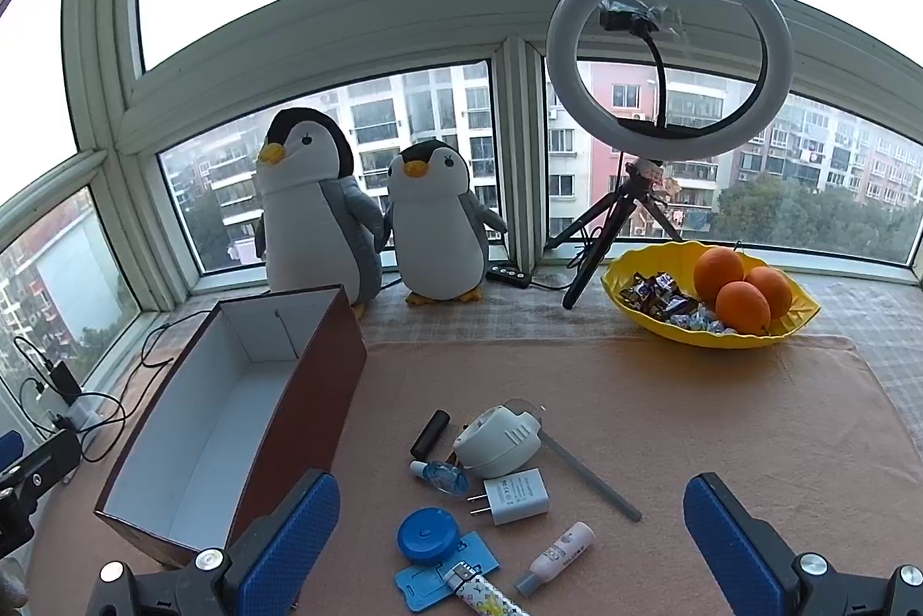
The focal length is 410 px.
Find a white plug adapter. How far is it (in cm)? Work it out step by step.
Pixel: (515, 496)
Opposite edges: (503, 477), (514, 522)
Span in the image = sqrt((514 - 503)^2 + (522 - 477)^2) = 46 px
Physical span ≈ 3.8 cm
Distance from the camera = focal length * physical span / span in the image = 410 * 3.8 / 46 = 33.9 cm
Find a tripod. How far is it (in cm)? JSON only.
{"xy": [640, 187], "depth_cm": 46.3}
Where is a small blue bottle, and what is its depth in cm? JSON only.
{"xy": [442, 476], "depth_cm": 32.7}
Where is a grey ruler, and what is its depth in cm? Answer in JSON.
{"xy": [595, 482], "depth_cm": 33.7}
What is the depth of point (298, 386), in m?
0.318
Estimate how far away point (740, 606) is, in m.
0.068
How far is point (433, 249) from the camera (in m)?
0.503
